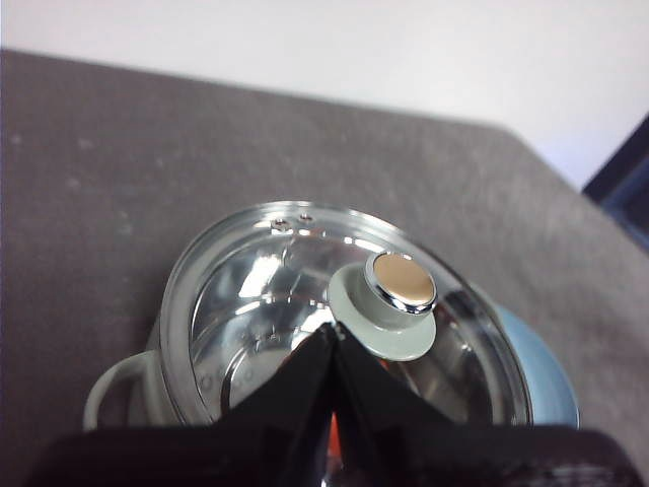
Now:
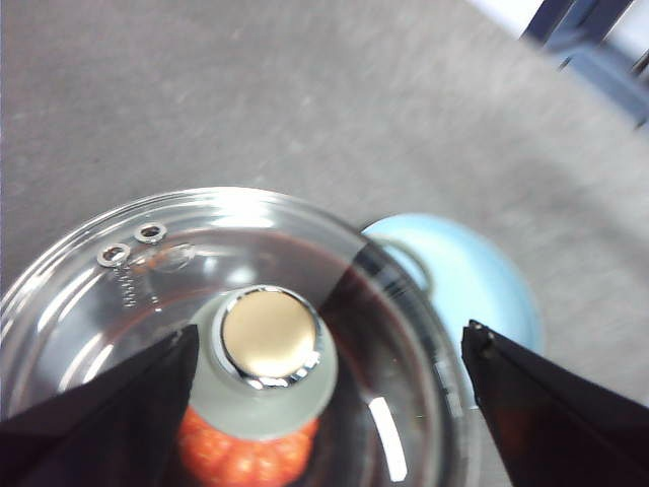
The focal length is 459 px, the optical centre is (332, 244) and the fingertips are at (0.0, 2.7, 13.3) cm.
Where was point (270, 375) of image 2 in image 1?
[401, 301]
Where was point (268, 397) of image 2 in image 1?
[390, 328]
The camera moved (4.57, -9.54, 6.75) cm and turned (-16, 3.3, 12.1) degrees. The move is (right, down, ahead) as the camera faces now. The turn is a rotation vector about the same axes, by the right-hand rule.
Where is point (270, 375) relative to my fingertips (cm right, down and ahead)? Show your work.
Same point in image 1: (401, 301)
Lens distortion: small
Corrected for the turn = (401, 301) rotated by (16, -3.3, -12.1) degrees = (371, 160)
Parallax in y = 160 - 375 = -215 px
Pixels from centre = 160 - 244 = -84 px
Depth = (focal length × move down - pixels from centre × move ahead) / parallax = (459 × (-9.54) - (-84) × 6.75) / (-215) = (-4378.86 - (-567)) / (-215) = -3811.86 / (-215) = 17.7 cm
Right of the camera = (x - centre x) × depth / focal length = (270 - 332) × 17.7 / 459 = -2.4 cm
Down from the camera = (y - centre y) × depth / focal length = (375 - 244) × 17.7 / 459 = 5.1 cm
Offset = (right, down, depth) - fingertips = (-2.4, 5.1, 17.7) - (0.0, 2.7, 13.3) = (-2.4, 2.4, 4.4) cm
Between the fingers? no
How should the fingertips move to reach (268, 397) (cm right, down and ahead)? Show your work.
Same point in image 1: (390, 328)
Lens distortion: small
Corrected for the turn = (390, 328) rotated by (16, -3.3, -12.1) degrees = (366, 189)
Parallax in y = 189 - 397 = -208 px
Pixels from centre = 189 - 244 = -55 px
Depth = (focal length × move down - pixels from centre × move ahead) / parallax = (459 × (-9.54) - (-55) × 6.75) / (-208) = (-4378.86 - (-371.25)) / (-208) = -4007.61 / (-208) = 19.3 cm
Right of the camera = (x - centre x) × depth / focal length = (268 - 332) × 19.3 / 459 = -2.7 cm
Down from the camera = (y - centre y) × depth / focal length = (397 - 244) × 19.3 / 459 = 6.4 cm
Offset = (right, down, depth) - fingertips = (-2.7, 6.4, 19.3) - (0.0, 2.7, 13.3) = (-2.7, 3.7, 6.0) cm
Between the fingers? no
